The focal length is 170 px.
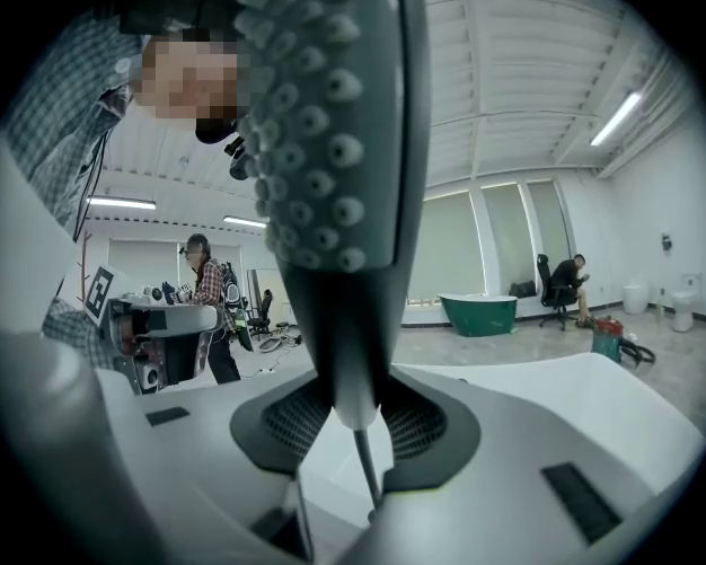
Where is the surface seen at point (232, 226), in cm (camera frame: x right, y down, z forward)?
(-333.0, -155.1, 403.1)

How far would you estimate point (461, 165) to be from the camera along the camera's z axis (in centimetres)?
252.9

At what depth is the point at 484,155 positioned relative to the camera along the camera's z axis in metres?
2.12

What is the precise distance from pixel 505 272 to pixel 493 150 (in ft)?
7.37

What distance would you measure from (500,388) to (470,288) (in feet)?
9.76

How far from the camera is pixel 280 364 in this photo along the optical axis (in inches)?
93.00

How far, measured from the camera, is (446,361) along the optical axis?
75.19 inches

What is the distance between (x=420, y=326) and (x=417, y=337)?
61.6cm

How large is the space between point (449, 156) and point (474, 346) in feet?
10.33

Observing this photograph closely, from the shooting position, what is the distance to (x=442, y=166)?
261.2 centimetres

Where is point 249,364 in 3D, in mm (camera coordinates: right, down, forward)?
(-1660, 1329, 2357)

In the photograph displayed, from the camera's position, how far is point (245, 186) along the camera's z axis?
2556mm

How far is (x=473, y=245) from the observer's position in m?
2.97

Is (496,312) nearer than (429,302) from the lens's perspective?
Yes

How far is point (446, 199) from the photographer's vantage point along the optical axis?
3140 millimetres

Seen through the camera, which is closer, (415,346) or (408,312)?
(415,346)

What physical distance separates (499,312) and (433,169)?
2.81 meters

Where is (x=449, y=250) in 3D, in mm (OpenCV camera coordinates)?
(1999, -652, 3220)

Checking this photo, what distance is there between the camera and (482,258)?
9.507ft

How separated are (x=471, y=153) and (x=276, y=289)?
18.968 ft

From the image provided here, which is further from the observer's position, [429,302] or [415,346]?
[429,302]
